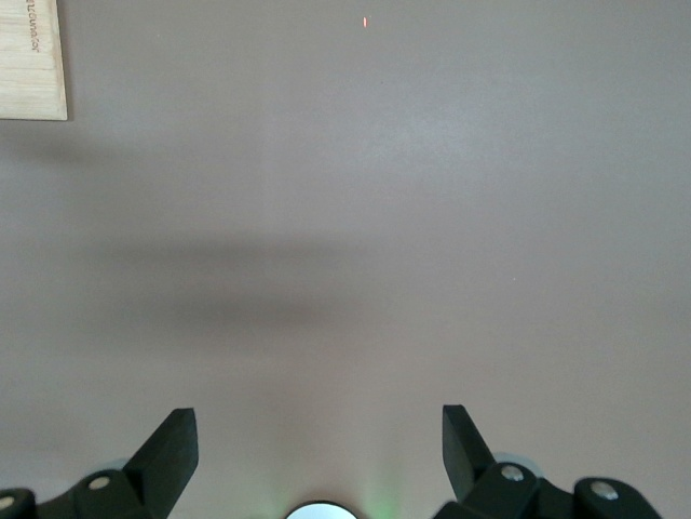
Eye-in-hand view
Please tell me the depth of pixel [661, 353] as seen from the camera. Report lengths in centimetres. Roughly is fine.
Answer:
62
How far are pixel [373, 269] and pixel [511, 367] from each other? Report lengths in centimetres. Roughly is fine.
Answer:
26
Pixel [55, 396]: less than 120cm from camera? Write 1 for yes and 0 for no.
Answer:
1
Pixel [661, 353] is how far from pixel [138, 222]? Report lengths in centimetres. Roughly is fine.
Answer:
80
